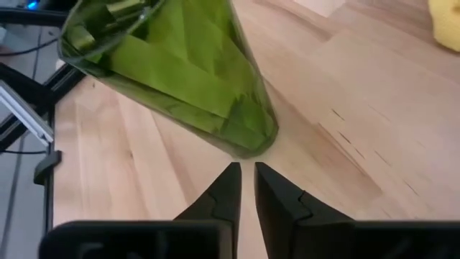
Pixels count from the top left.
Going by the picture from the wrist, should the gripper shift up or shift down to point at the yellow cloth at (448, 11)? up
Can you confirm the yellow cloth lies to the right of the end effector? yes
Quick check: fingertips to the yellow cloth, along the approach axis, how far? approximately 93 millimetres
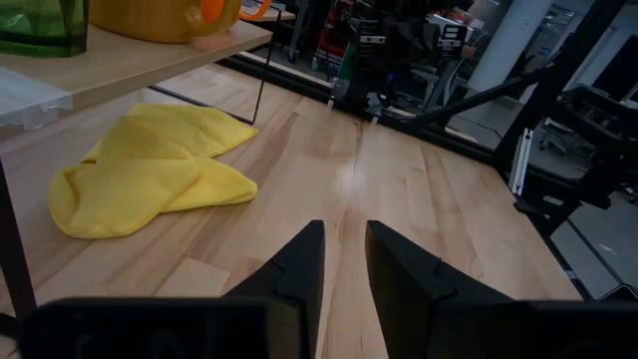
Going by the picture from the wrist, should the gripper shift up or shift down to point at the green tumbler? up
Can you confirm the green tumbler lies to the right of the end effector? no
Quick check: fingertips to the green tumbler, along the approach axis, how far? approximately 106 millimetres
